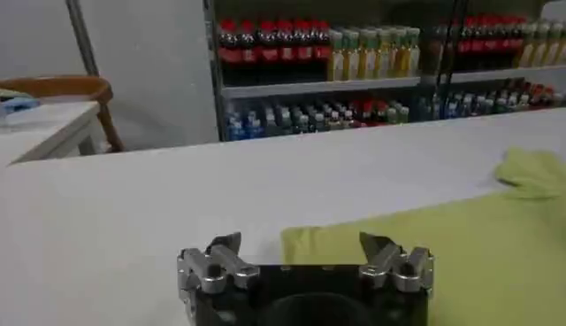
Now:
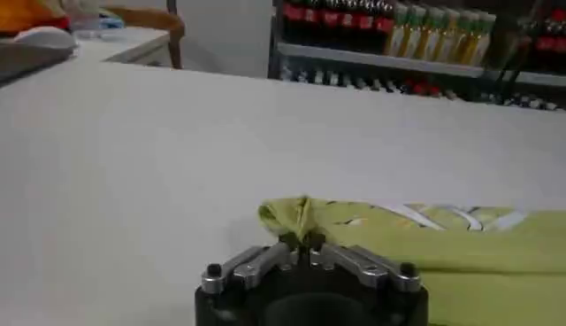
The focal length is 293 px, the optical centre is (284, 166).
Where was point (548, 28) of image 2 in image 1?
[463, 34]
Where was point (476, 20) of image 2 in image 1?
[404, 35]
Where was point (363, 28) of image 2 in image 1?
[303, 59]
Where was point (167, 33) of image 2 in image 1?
[95, 104]
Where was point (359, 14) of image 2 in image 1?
[297, 46]
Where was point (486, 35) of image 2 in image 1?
[415, 47]
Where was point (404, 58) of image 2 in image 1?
[348, 81]
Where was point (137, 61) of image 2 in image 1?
[62, 147]
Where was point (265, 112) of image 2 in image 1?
[255, 190]
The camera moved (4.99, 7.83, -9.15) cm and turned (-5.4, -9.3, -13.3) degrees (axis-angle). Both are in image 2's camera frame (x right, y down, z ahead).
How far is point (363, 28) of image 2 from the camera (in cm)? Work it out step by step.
Same point in image 1: (303, 59)
Lens distortion: small
Without the rotation = (303, 59) rotated by (5.4, 9.3, 13.3) degrees = (383, 36)
Parallax in x = 383 − 363 = 20 px
Pixels from centre = 383 − 284 = 99 px
Depth = (focal length × move right − pixels from centre × move ahead) / parallax = (293 × 4.99 − 99 × (-9.15)) / 20 = (1462.07 − (-905.85)) / 20 = 2367.92 / 20 = 118.4 cm
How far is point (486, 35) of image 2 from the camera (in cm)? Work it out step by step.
Same point in image 1: (415, 47)
Lens distortion: small
Without the rotation = (415, 47) rotated by (5.4, 9.3, 13.3) degrees = (516, 44)
Parallax in x = 516 − 486 = 30 px
Pixels from centre = 516 − 284 = 232 px
Depth = (focal length × move right − pixels from centre × move ahead) / parallax = (293 × 4.99 − 232 × (-9.15)) / 30 = (1462.07 − (-2122.8)) / 30 = 3584.87 / 30 = 119.5 cm
